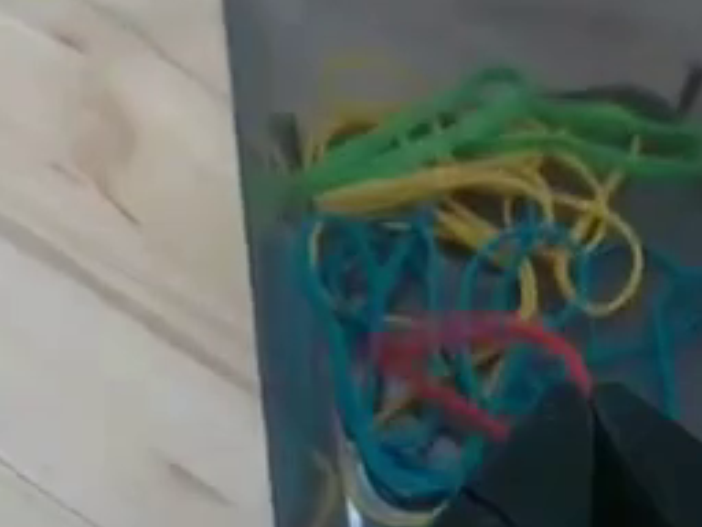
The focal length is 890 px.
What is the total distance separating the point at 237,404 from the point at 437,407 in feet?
0.172

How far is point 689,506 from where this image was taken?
0.069 metres

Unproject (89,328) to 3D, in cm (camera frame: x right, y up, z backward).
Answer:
(-6.9, -1.8, -25.7)

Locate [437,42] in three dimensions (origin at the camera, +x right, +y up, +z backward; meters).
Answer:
(0.030, 0.075, -0.303)

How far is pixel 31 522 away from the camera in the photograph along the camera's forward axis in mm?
231

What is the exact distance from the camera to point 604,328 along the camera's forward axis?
0.245 m

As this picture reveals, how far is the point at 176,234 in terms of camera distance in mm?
270

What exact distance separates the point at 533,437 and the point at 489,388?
0.503 feet

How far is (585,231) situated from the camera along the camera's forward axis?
0.259 meters

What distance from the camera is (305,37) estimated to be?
30.7 centimetres

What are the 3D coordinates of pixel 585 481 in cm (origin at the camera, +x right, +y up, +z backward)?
(2.1, -1.9, -7.6)

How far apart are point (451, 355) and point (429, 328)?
0.033ft

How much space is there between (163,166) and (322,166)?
0.160 feet

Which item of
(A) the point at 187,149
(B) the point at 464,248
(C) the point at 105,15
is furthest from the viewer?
(C) the point at 105,15

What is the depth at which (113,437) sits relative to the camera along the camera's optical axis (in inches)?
9.45

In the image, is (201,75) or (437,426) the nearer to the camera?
(437,426)

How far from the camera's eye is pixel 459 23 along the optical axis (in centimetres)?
30.7

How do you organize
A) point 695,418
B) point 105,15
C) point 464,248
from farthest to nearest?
point 105,15, point 464,248, point 695,418

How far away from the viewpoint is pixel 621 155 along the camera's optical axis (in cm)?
26.6

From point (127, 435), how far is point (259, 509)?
0.131 feet

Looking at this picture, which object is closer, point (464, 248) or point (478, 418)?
point (478, 418)

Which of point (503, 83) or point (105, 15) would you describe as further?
point (105, 15)

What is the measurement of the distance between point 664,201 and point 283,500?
0.464 feet
